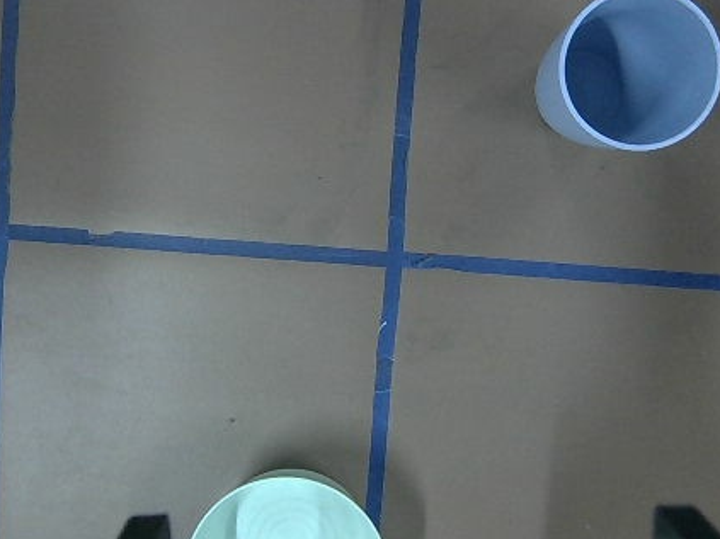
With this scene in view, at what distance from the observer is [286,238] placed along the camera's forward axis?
19.10 inches

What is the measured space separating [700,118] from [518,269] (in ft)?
0.488

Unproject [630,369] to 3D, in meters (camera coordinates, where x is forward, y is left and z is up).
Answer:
(0.497, -0.168, -0.062)

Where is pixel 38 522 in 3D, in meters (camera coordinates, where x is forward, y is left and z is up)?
(0.507, 0.206, -0.162)

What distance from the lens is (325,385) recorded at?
49.7cm

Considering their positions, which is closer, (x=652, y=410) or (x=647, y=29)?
(x=647, y=29)

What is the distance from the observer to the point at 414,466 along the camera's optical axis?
50.4cm

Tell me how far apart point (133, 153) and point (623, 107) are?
0.295 m

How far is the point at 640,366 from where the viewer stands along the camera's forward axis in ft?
1.630

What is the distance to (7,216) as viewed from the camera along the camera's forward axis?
18.98 inches

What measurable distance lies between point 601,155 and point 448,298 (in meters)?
0.127

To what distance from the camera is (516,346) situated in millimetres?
495

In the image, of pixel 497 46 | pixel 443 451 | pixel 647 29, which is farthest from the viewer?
pixel 443 451

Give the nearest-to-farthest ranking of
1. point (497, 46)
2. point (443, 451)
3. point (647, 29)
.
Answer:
1. point (647, 29)
2. point (497, 46)
3. point (443, 451)

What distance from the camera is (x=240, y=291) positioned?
1.604 ft

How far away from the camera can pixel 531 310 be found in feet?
1.614

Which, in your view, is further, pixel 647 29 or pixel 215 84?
pixel 215 84

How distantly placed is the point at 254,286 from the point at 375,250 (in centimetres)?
7.8

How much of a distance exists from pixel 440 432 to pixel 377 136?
18.9cm

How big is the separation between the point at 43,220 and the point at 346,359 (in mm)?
206

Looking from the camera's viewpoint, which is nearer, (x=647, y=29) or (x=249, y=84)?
(x=647, y=29)

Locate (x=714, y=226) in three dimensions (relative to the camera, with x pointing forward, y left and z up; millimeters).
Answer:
(486, -217, 26)

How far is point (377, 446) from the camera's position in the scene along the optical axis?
1.647 feet
